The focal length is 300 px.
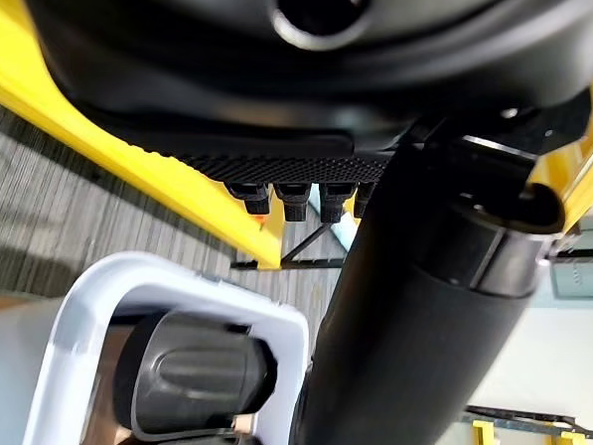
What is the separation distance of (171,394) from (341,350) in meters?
0.326

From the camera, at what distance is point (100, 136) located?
493mm

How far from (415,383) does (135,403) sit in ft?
1.020

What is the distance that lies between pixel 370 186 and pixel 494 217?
0.271 feet

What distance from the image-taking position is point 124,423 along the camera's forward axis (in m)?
0.271

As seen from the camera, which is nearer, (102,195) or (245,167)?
(245,167)

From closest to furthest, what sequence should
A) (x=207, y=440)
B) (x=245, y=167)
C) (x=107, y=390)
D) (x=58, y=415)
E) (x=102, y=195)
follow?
(x=245, y=167), (x=58, y=415), (x=107, y=390), (x=207, y=440), (x=102, y=195)

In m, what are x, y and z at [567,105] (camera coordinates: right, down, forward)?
(0.044, -0.019, 0.047)

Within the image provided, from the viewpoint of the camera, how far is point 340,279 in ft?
0.182

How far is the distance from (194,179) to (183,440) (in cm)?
48.1

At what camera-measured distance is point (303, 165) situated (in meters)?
0.076

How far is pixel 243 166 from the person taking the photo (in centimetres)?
7.9

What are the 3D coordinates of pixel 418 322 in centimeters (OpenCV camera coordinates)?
(1.8, 1.5, 4.3)

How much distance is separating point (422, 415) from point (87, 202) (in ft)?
2.578

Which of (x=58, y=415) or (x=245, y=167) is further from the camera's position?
(x=58, y=415)

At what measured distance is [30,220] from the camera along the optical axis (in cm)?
58.4

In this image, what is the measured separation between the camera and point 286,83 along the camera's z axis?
0.047m

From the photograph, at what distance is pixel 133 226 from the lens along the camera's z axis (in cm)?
76.8

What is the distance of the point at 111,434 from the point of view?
0.286 meters

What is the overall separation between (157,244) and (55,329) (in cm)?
66.8

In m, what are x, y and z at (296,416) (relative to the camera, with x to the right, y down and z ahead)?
(0.000, 0.047, 0.070)

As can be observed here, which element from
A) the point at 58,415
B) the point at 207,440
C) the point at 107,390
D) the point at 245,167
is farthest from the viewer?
the point at 207,440
